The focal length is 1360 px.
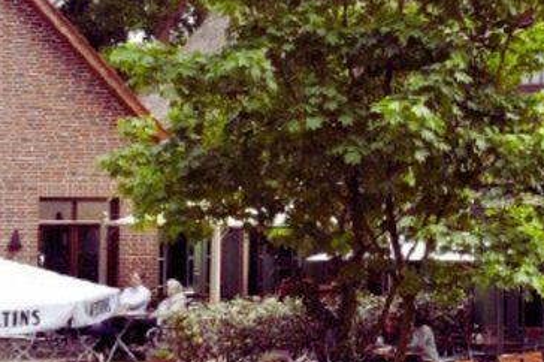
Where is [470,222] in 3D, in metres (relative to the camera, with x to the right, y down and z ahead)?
(2.11, 0.44, 14.45)

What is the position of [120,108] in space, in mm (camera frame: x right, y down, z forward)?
(-2781, -1330, 25502)

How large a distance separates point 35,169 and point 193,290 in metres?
4.07

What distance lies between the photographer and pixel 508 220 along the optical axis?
14077mm

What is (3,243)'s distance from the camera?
23.9m

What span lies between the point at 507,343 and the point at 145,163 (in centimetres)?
933

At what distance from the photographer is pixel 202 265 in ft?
92.4

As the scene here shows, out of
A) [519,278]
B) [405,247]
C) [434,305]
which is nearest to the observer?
[519,278]

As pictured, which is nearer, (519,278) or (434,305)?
(519,278)

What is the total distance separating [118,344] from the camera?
22.3 m

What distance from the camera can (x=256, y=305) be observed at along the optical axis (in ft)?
64.5

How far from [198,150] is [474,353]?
883cm

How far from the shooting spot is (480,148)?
1340 centimetres

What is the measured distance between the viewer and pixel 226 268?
2890 cm

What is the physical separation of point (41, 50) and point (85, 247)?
3.65 m

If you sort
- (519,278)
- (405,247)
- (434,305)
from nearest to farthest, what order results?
(519,278) → (405,247) → (434,305)

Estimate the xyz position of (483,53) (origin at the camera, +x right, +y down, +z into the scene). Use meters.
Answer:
(2.22, -1.34, 14.24)

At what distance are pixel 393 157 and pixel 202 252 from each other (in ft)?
50.3

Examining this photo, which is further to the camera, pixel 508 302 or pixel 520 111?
pixel 508 302

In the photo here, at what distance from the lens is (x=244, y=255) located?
28.4m

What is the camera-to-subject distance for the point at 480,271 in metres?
13.7

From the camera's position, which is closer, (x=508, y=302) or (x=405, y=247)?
(x=405, y=247)

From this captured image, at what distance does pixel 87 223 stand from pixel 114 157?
10.4 metres
